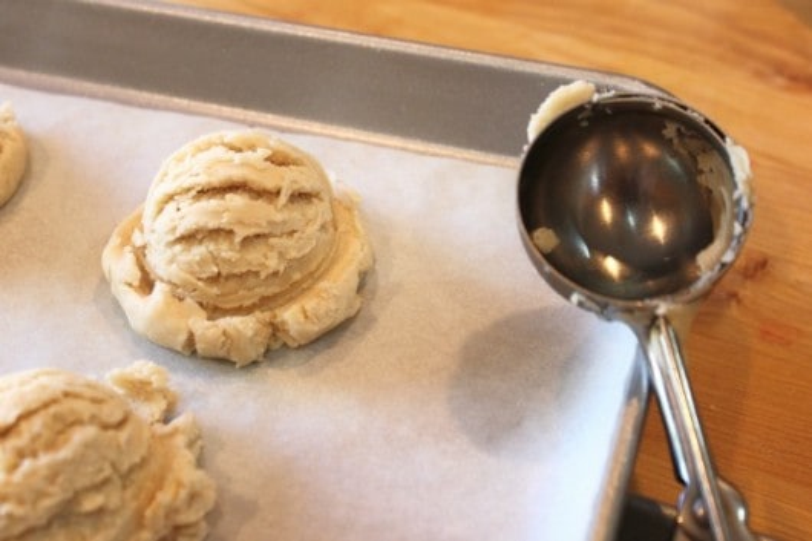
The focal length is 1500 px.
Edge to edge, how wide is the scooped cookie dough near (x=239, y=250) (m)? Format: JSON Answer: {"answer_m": 0.069}
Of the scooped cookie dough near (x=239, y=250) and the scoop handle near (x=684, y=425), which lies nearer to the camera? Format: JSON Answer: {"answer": "scoop handle"}
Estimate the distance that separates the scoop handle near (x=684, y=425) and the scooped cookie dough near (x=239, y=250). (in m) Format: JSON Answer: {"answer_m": 0.125}
